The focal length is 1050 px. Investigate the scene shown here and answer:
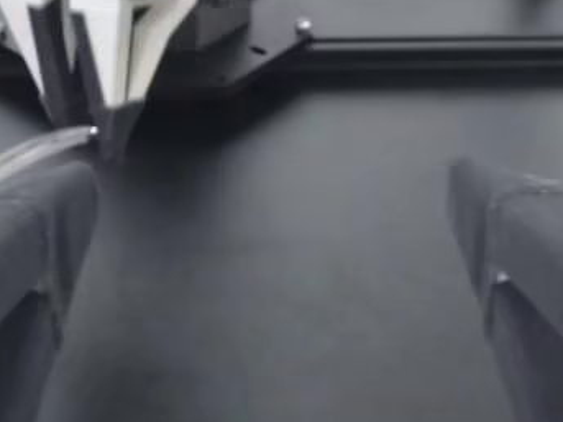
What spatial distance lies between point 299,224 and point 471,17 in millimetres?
242

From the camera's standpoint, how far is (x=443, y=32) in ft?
2.221

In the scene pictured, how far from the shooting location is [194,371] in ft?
1.495

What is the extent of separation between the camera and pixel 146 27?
0.452m

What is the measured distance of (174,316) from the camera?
479 mm

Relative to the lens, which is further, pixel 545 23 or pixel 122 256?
pixel 545 23

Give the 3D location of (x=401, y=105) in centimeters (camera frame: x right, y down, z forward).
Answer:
(7.0, -6.2, 61.2)

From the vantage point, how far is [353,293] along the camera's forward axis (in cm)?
49.6

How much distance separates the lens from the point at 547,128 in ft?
1.981

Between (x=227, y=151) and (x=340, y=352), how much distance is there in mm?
150

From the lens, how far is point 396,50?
0.635m

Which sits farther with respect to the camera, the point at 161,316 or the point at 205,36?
the point at 205,36

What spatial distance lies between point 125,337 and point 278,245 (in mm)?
92

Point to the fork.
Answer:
(17, 163)

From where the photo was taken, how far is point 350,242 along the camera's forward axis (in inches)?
20.54

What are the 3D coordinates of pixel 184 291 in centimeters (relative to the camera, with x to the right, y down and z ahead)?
(-4.5, 3.7, 49.1)

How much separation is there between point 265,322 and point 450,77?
233 millimetres
